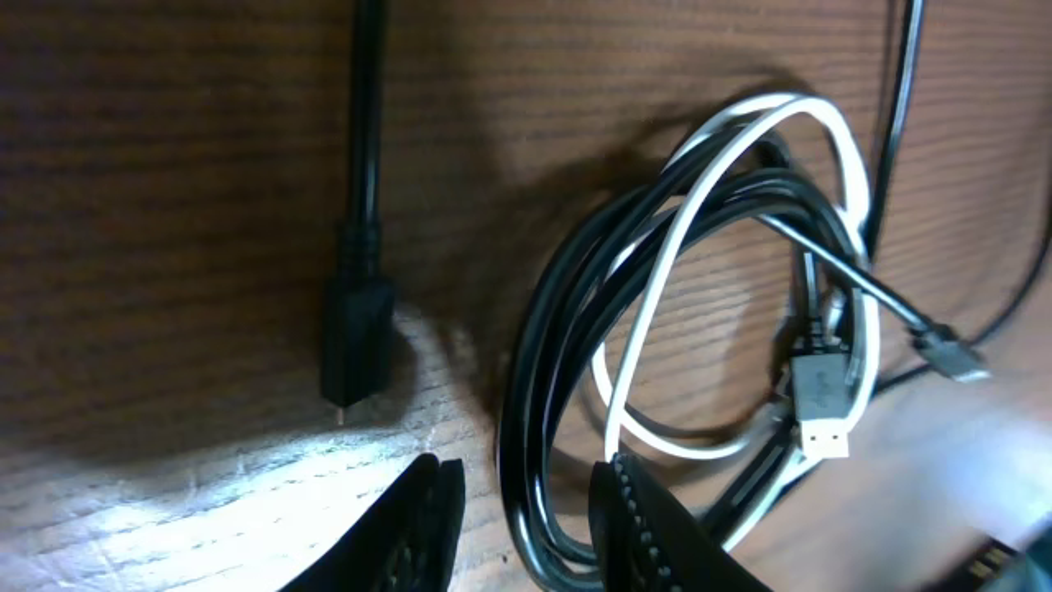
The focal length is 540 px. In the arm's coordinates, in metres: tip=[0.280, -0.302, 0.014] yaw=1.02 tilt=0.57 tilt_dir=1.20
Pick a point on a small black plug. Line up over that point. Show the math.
Small black plug: pixel (359, 290)
Spot straight below the gripper: (486, 444)
Gap right in the picture ≈ -0.021 m
Gap up in the picture ≈ 0.036 m
Picture right, in the arm's axes = (cos(yaw), sin(yaw)) = (cos(1.02), sin(1.02)) = (0.523, 0.852)
Picture up, in the arm's axes = (-sin(yaw), cos(yaw)) = (-0.852, 0.523)
Move = gap right × picture right + gap up × picture up = -0.021 × (0.523, 0.852) + 0.036 × (-0.852, 0.523) = (-0.042, 0.001) m
Target = tip + move = (0.280, -0.302) + (-0.042, 0.001) = (0.238, -0.301) m
Distance to move = √((-0.042)² + 0.001²) = 0.042 m
Already lined up (within 0.02 m)? 0.042 ≥ 0.02, so no
